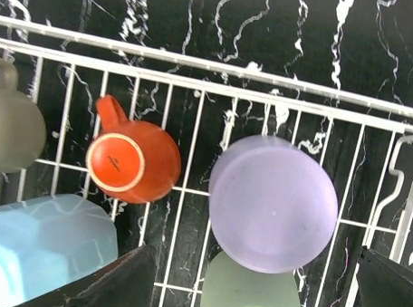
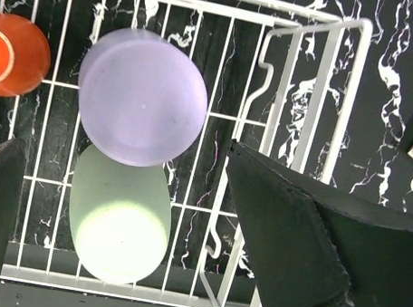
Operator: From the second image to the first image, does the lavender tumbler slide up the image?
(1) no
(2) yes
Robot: 1
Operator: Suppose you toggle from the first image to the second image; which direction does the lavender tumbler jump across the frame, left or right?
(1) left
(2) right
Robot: 1
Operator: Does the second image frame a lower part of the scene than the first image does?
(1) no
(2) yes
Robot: 2
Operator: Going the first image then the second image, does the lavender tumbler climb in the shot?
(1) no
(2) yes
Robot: 2
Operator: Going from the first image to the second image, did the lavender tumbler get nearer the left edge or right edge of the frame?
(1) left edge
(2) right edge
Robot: 1
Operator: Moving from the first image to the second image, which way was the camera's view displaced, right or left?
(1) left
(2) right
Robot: 2
